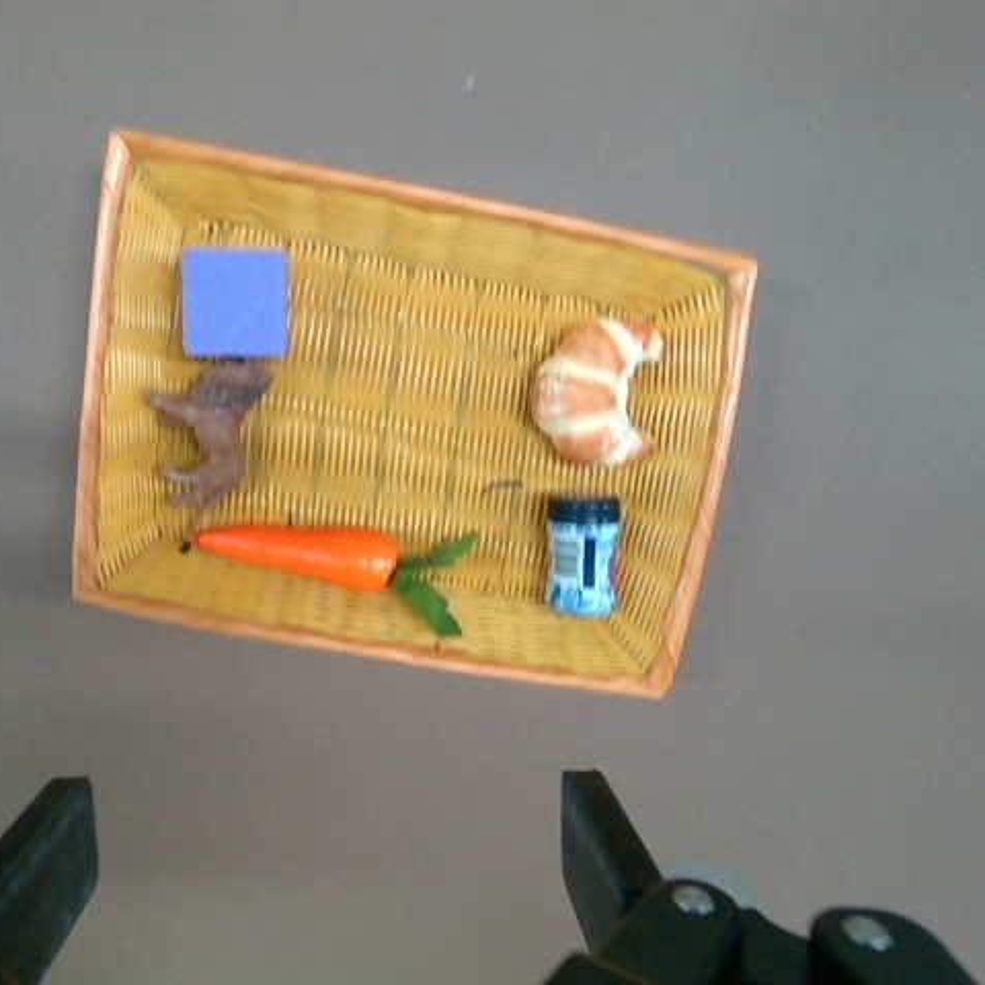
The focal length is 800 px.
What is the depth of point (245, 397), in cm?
50.8
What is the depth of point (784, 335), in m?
0.543
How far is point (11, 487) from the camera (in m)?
0.539
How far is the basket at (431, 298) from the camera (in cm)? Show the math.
Real size ≈ 39.3 cm
Opposite edges: (87, 365), (721, 483)
Apparent size = √((721 − 87)² + (483 − 365)²) = 645 px
Depth = focal length × real size ÷ apparent size = 800 × 39.3 ÷ 645 = 48.7 cm
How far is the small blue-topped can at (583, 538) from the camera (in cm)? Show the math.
Real size ≈ 7.7 cm
Opposite edges: (583, 497), (583, 614)
Apparent size = 614 − 497 = 117 px
Depth = focal length × real size ÷ apparent size = 800 × 7.7 ÷ 117 = 52.6 cm
